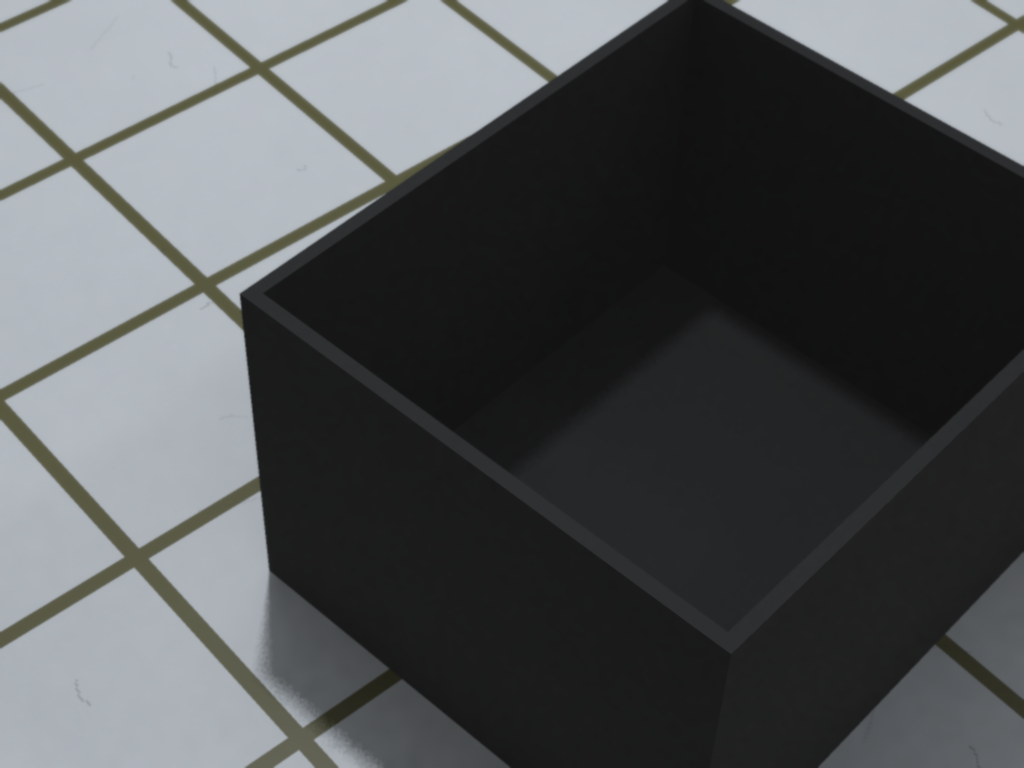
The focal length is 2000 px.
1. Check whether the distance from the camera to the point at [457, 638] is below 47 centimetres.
yes
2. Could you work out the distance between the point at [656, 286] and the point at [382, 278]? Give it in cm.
around 10.1 centimetres
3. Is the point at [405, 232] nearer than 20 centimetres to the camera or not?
no
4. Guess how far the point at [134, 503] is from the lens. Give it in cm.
around 40.9 centimetres
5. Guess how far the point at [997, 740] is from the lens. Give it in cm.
around 37.6 centimetres
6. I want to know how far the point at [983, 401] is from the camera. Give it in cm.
around 32.8 centimetres
